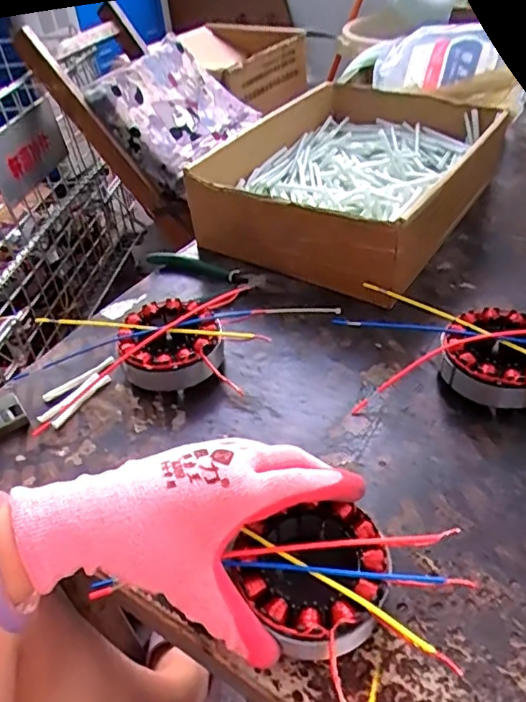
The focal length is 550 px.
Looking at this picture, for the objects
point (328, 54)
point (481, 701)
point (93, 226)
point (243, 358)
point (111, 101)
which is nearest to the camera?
point (481, 701)

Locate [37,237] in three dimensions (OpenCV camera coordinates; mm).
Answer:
(-435, -218, 1068)

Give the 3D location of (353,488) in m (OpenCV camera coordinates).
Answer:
(0.052, 0.079, 0.317)

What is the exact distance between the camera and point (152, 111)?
3.700 feet

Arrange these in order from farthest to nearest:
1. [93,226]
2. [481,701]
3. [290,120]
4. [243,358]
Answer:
[93,226] > [290,120] > [243,358] > [481,701]

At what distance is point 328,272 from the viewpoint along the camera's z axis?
21.00 inches

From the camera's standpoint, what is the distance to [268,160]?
2.157 ft

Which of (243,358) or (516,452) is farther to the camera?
(243,358)

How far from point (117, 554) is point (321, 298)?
0.33 metres

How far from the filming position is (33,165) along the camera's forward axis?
3.411ft

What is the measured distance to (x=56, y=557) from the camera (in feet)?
0.86

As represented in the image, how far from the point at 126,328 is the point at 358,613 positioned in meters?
0.28

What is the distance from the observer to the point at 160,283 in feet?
1.87

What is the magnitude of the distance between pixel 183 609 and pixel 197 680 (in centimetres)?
38.1

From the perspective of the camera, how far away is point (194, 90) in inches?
48.13

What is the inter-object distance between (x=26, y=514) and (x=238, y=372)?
0.756 feet

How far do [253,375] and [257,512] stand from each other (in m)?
0.18

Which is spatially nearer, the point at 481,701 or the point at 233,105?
the point at 481,701

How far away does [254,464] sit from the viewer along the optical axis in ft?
0.99

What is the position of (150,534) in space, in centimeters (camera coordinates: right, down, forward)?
(-5.5, 9.0, 27.1)

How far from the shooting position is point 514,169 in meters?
0.76

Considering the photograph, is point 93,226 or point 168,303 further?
point 93,226

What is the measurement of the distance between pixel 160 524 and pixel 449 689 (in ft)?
0.56
